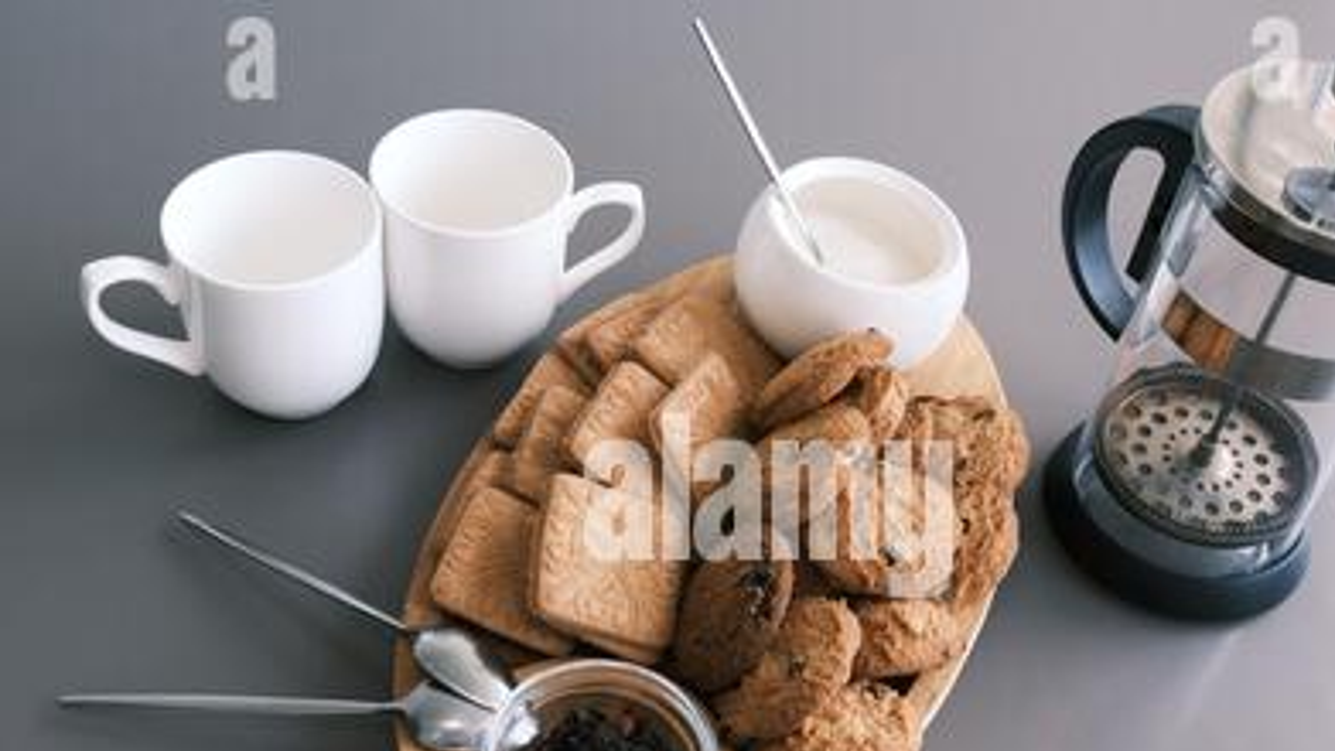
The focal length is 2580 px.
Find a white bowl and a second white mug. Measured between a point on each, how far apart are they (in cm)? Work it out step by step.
White bowl: at (862, 261), depth ≈ 89.1 cm
Second white mug: at (486, 230), depth ≈ 89.5 cm
Difference in the image plane ≈ 13.0 cm
Depth difference = 89.5 − 89.1 = 0.4 cm
Straight-line distance = √(difference in the image plane² + depth difference²) = √(13.0² + 0.4²) = 13.0 cm
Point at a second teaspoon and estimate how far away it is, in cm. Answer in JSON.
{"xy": [425, 640], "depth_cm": 79.7}
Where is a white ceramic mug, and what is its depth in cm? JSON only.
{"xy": [264, 281], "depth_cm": 87.6}
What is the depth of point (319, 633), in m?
0.826
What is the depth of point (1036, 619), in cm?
87.1
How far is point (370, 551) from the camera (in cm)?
85.2
